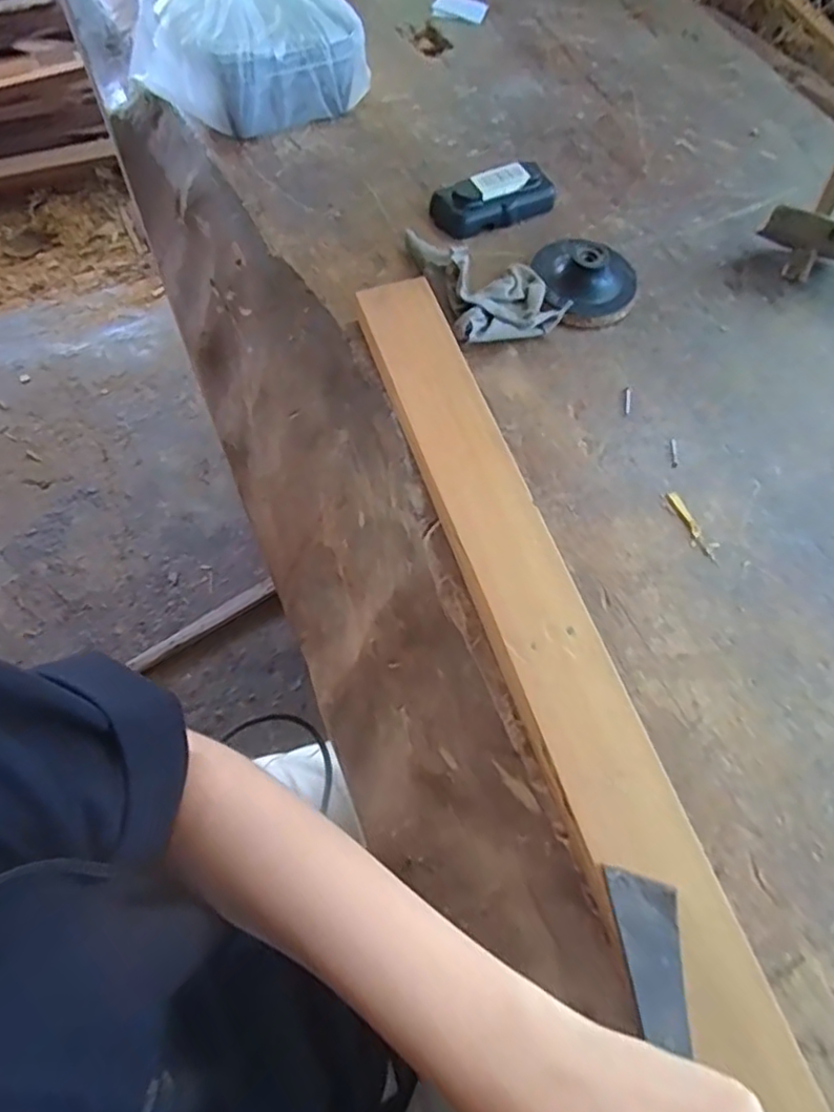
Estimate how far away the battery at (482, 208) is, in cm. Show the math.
Edge pixels: (432, 221), (550, 180)
Physical span ≈ 10.7 cm
Apparent span = √((550 − 432)² + (221 − 180)²) = 125 px
Focal length ≈ 670 px
Distance from the camera = focal length × physical span / apparent span = 670 × 10.7 / 125 = 57.4 cm
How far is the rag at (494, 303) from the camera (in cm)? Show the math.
Edge pixels: (407, 253), (569, 303)
Physical span ≈ 13.4 cm
Apparent span = √((569 − 407)² + (303 − 253)²) = 170 px
Distance from the camera = focal length × physical span / apparent span = 670 × 13.4 / 170 = 52.8 cm
